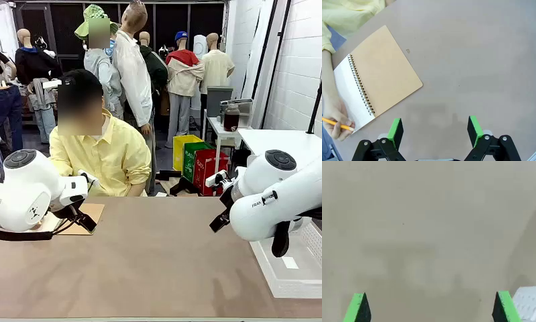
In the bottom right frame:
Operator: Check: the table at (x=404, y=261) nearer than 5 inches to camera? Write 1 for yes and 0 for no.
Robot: 0
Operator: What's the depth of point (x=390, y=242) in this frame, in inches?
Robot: 9.6 inches
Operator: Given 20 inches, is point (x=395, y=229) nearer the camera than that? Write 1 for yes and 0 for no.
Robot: 1
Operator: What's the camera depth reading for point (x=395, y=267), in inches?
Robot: 9.5 inches
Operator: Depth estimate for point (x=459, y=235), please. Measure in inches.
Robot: 10.1 inches
